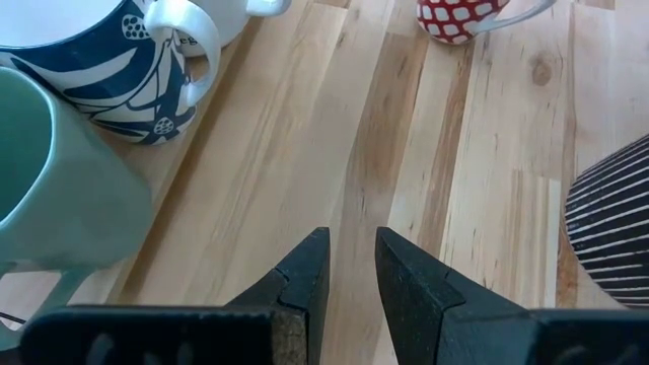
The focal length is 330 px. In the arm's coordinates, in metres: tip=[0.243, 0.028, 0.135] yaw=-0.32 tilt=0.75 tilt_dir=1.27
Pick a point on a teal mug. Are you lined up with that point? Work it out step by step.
Teal mug: at (51, 193)
Going straight down, the gripper lands at: (345, 287)
Error right in the picture ≈ -0.120 m
Error up in the picture ≈ 0.023 m
Picture right, in the arm's axes = (cos(yaw), sin(yaw)) = (cos(-0.32), sin(-0.32)) = (0.949, -0.315)
Picture up, in the arm's axes = (-sin(yaw), cos(yaw)) = (0.315, 0.949)
Move = error right × picture right + error up × picture up = -0.120 × (0.949, -0.315) + 0.023 × (0.315, 0.949) = (-0.107, 0.060) m
New position = tip + move = (0.243, 0.028) + (-0.107, 0.060) = (0.136, 0.088) m
Distance to move = √((-0.107)² + 0.060²) = 0.123 m
Lined up (within 0.02 m)? 0.123 ≥ 0.02, so no
